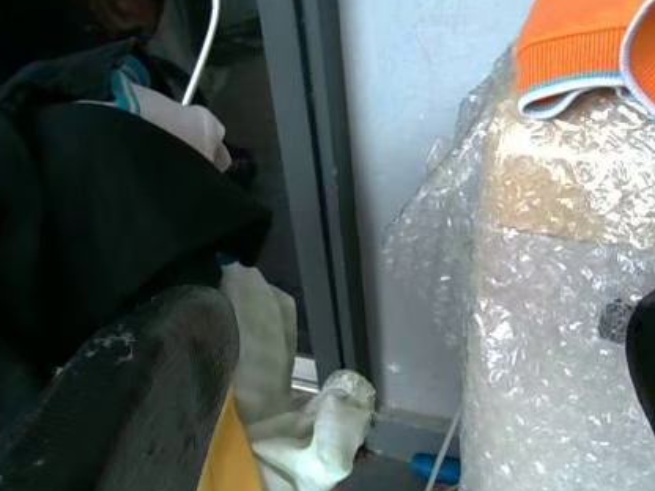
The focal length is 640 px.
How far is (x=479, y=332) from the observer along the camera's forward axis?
0.265m

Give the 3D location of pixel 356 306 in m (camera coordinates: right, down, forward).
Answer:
(0.046, 0.090, 0.946)

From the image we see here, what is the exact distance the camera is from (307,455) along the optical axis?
1.079ft

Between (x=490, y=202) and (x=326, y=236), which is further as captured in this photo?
(x=326, y=236)

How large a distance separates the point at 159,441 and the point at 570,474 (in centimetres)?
22.7

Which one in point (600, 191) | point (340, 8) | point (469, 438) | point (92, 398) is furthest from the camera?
point (340, 8)

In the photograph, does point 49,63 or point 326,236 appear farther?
point 326,236

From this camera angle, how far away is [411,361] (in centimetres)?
98.3

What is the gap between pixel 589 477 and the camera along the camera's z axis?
0.809ft

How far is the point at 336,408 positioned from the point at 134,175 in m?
0.156

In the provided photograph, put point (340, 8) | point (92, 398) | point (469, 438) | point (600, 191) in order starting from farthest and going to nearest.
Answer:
point (340, 8) → point (469, 438) → point (600, 191) → point (92, 398)

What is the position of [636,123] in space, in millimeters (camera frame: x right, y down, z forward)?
(102, -40, 204)

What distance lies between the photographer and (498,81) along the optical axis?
245mm

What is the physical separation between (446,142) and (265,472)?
0.621ft

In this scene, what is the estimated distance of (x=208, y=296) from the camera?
0.097 metres

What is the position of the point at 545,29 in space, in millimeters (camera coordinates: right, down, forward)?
(77, -76, 222)

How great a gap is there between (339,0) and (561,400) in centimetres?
66.6

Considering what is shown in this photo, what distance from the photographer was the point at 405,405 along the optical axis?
3.357 ft

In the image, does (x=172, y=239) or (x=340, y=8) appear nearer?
(x=172, y=239)

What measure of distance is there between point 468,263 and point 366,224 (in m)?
0.669

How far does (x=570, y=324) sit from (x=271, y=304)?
0.258m

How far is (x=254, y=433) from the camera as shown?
35.0cm

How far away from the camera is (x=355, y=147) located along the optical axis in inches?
34.84
